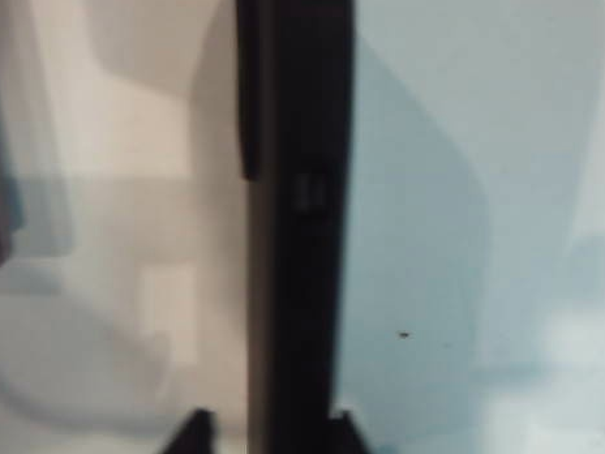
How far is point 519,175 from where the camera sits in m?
0.154

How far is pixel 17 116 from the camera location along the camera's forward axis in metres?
0.162

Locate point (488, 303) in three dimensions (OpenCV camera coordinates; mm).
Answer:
(54, 22, 170)

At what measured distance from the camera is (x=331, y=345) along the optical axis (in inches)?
3.70

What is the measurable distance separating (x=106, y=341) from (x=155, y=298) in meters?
0.024

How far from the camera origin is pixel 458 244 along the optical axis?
16.4 cm

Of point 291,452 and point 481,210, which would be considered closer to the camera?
point 291,452

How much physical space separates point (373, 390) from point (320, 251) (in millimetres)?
112

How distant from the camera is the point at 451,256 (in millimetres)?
166

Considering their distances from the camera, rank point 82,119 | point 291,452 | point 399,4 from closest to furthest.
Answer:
point 291,452, point 399,4, point 82,119

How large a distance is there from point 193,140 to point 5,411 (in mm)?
118

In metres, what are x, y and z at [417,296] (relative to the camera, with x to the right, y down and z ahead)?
(0.034, 0.020, 0.172)

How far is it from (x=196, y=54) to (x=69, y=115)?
40 mm

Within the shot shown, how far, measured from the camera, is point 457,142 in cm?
15.3

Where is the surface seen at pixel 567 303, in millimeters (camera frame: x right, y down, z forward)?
(75, 22, 167)

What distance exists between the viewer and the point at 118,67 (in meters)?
0.156

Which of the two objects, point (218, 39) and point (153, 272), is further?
point (153, 272)

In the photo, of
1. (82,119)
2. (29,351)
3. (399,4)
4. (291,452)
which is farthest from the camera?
(29,351)

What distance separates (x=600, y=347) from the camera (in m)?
0.171

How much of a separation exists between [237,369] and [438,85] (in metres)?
0.106

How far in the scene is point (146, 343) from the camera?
0.189 metres

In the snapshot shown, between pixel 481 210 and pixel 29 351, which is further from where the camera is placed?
pixel 29 351

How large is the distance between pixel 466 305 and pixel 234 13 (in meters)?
0.103
